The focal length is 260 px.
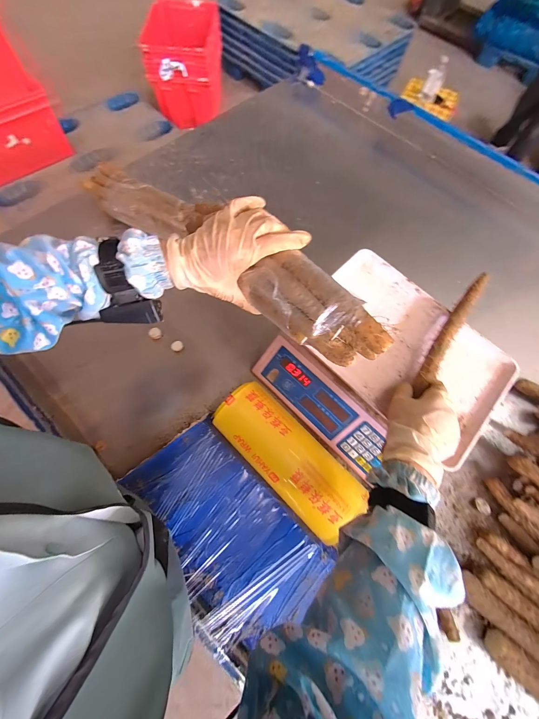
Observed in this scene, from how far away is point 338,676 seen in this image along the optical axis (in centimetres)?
19.6

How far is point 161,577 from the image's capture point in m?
0.21

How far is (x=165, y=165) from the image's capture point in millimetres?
739

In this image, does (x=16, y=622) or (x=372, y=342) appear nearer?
(x=16, y=622)

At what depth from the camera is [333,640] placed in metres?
0.20

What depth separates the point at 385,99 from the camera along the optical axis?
84.2 centimetres

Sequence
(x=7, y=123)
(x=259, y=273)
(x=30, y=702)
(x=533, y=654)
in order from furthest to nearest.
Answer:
1. (x=7, y=123)
2. (x=533, y=654)
3. (x=259, y=273)
4. (x=30, y=702)

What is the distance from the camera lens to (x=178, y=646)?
31.1 cm

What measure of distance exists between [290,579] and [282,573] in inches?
0.60

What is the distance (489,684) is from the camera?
1.340 ft

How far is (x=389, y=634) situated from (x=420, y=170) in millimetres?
1164

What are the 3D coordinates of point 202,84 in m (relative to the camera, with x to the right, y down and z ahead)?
(-0.447, -1.844, 1.771)

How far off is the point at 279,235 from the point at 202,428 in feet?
1.06

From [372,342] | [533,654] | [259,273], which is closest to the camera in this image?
[372,342]

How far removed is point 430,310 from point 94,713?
1.892 feet

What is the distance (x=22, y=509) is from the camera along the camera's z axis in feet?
0.55

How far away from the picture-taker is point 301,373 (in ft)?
1.55

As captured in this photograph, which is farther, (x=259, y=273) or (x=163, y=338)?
(x=163, y=338)

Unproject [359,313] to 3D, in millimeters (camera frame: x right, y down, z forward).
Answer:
(94, -49, 277)

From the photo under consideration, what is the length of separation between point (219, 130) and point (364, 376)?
84.8 cm

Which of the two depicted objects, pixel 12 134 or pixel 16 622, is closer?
pixel 16 622

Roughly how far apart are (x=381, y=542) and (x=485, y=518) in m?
0.40

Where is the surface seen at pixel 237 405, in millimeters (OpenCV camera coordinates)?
(-52, 73, 421)
